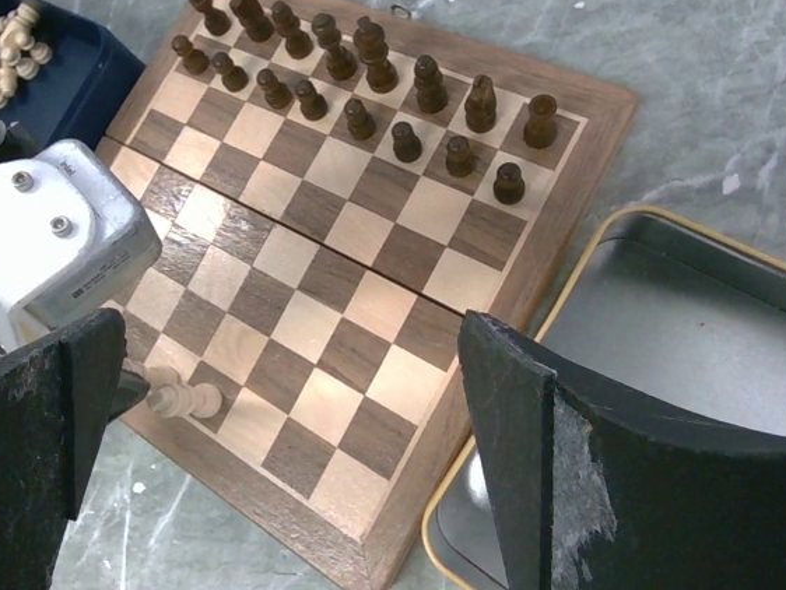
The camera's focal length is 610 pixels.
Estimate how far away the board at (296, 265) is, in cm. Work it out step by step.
Actual size ≈ 28.6 cm
Edge pixels: (188, 470), (424, 24)
Apparent size = sqrt((424 - 188)^2 + (470 - 24)^2) = 505 px
Distance from the camera = focal length * actual size / apparent size = 610 * 28.6 / 505 = 34.5 cm
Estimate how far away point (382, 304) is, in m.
0.32
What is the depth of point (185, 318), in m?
0.35
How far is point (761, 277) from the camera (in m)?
0.26
